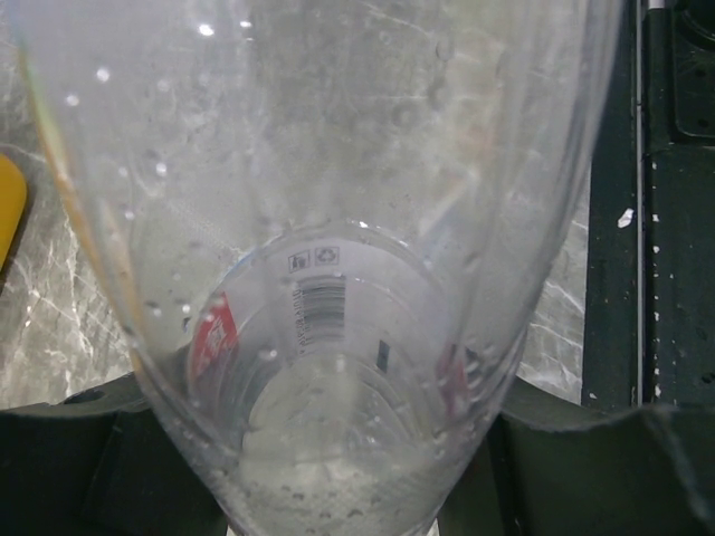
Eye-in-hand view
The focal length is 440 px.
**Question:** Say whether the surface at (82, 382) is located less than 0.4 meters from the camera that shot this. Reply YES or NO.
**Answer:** YES

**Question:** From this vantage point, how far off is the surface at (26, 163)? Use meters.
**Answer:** 0.360 meters

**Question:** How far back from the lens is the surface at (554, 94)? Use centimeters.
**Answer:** 29.8 centimeters

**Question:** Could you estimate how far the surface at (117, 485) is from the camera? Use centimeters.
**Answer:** 6.3 centimeters

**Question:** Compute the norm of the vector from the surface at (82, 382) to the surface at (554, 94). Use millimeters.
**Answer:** 371 millimeters

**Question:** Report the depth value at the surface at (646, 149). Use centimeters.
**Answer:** 28.4 centimeters

